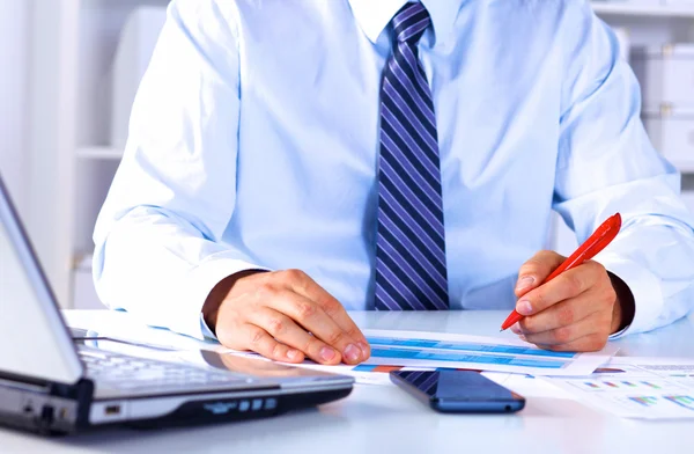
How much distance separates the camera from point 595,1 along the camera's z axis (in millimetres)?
2465

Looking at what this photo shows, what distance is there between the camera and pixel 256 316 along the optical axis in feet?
2.72

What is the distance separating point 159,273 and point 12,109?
1279 millimetres

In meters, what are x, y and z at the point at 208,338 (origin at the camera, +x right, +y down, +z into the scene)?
(-0.14, 0.11, 0.92)

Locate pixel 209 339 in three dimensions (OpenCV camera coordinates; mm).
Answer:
(-137, 113, 918)

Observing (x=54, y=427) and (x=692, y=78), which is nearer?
(x=54, y=427)

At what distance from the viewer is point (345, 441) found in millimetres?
555

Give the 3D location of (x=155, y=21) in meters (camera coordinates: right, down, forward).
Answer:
(-0.44, -0.47, 2.11)

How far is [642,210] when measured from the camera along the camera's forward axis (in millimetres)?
1299

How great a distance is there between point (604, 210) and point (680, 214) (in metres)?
0.11

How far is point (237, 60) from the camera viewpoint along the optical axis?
1302mm

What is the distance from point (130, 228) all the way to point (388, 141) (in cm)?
37

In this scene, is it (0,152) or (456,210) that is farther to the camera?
(0,152)

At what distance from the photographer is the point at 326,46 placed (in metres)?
1.33

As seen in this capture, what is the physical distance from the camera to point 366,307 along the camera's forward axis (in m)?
1.32

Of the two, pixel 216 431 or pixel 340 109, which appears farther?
pixel 340 109

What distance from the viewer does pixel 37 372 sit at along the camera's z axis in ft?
1.66

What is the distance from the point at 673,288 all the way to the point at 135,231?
2.16 feet

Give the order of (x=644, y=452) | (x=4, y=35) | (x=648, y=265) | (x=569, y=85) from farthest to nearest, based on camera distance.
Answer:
1. (x=4, y=35)
2. (x=569, y=85)
3. (x=648, y=265)
4. (x=644, y=452)

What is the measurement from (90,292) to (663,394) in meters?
1.72

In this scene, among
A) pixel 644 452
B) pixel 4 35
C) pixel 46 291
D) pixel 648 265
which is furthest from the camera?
pixel 4 35

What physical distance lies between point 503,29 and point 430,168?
325 millimetres

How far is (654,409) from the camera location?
648 mm
